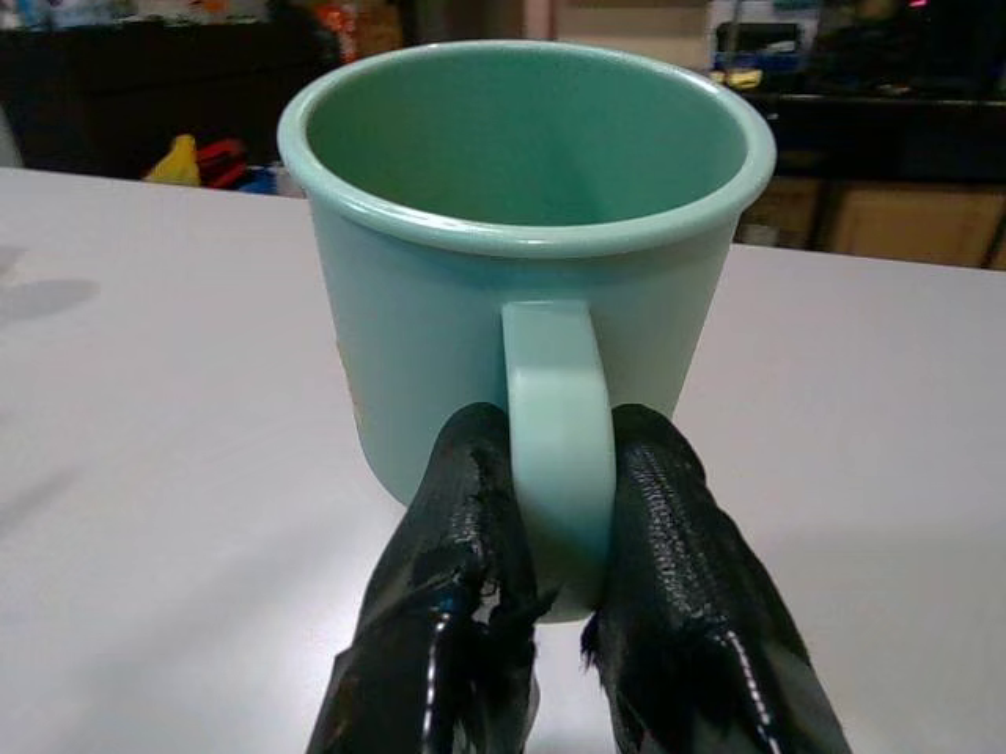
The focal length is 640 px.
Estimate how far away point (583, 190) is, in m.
0.159
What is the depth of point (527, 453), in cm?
7.1
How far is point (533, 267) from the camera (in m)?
0.084
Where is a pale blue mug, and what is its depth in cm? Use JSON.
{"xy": [528, 204], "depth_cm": 16.0}
